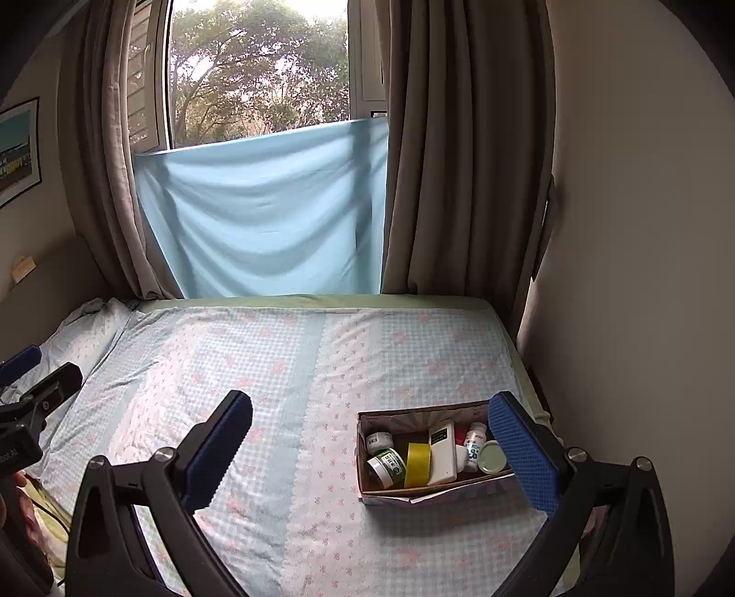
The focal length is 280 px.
1. The spot at <150, 443> nearer to the lens than the open cardboard box near <381, 495>?
No.
2. The white pill bottle near <475, 444> nearer to the lens than the bed near <276, 367>?
Yes.
3. The spot at <556, 175> nearer to the lens than the blue cloth near <266, 207>?
Yes.
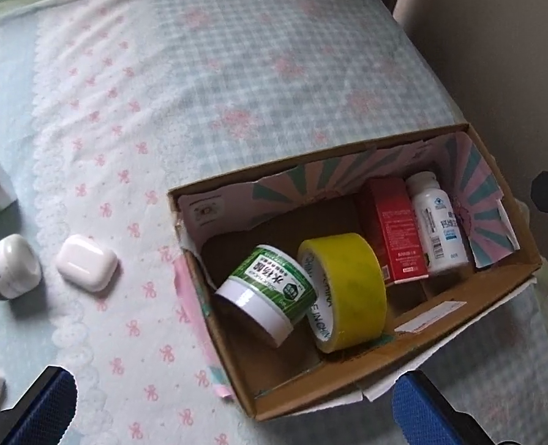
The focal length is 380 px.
4. The earbud case near <86, 262> nearer to the lens than the bed near <236, 92>?
Yes.
5. The spot at <386, 364> nearer to the lens than the spot at <287, 300>?
Yes.
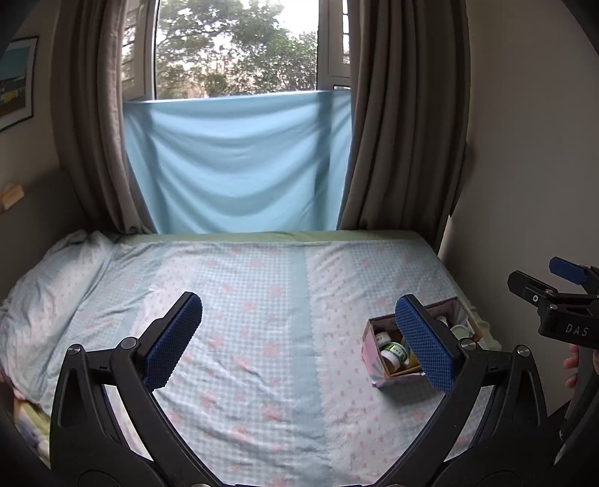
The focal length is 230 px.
6. The spot at <246, 198> nearer to the lens than the spot at <348, 420>?
No.
7. The spot at <459, 253> nearer to the lens than the spot at <335, 215>?
Yes.
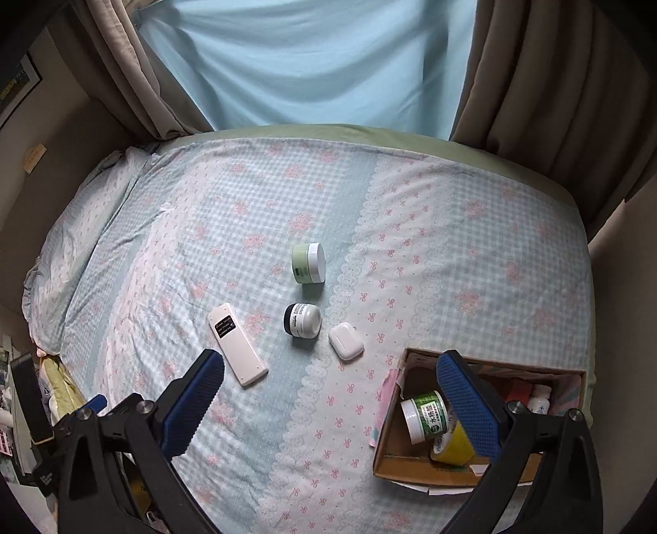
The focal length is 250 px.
8. The green-labelled tub near <425, 415> nearer to the lens than the spot at <344, 93>?
Yes.
9. The cardboard box near <415, 464> nearer to the lens than the white remote near <237, 344>?
Yes.
